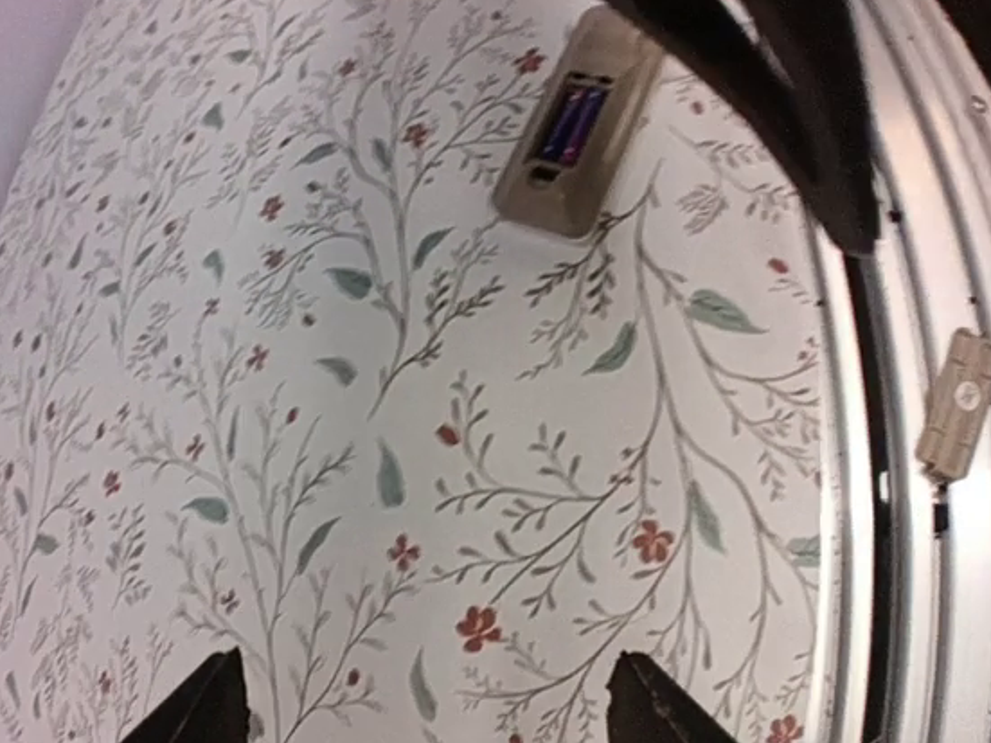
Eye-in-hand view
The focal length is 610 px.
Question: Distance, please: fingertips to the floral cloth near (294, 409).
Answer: 21.9 cm.

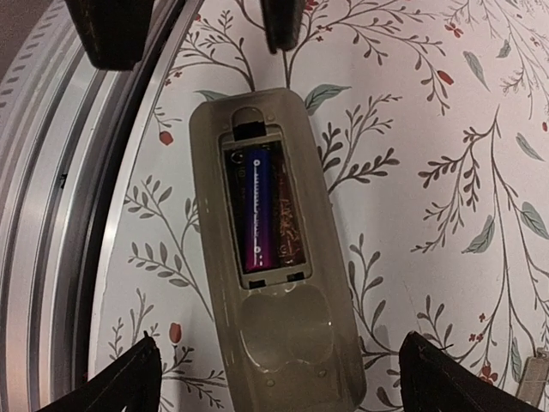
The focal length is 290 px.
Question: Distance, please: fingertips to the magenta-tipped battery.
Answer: 5.1 cm.

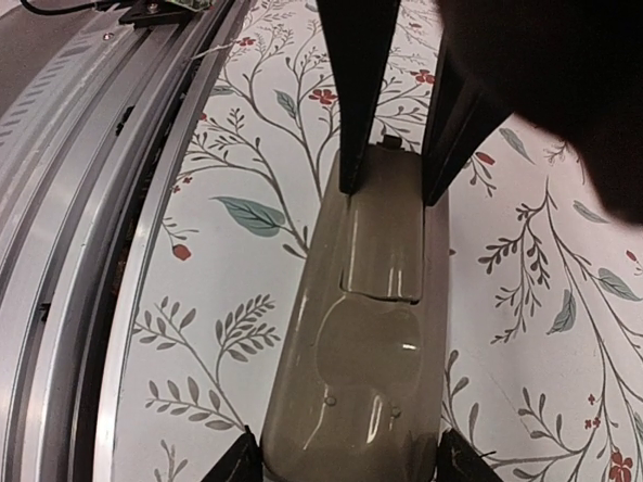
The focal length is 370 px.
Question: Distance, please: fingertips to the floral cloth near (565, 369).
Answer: 9.2 cm.

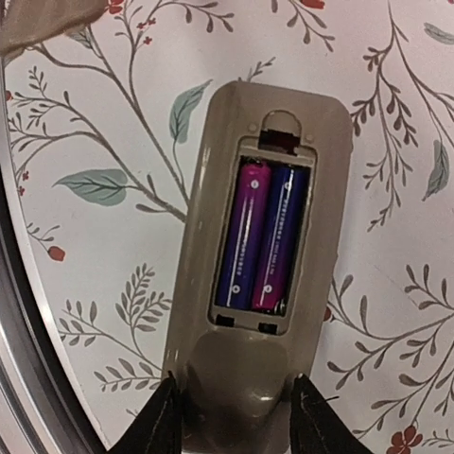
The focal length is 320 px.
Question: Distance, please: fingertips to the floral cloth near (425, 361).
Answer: 7.9 cm.

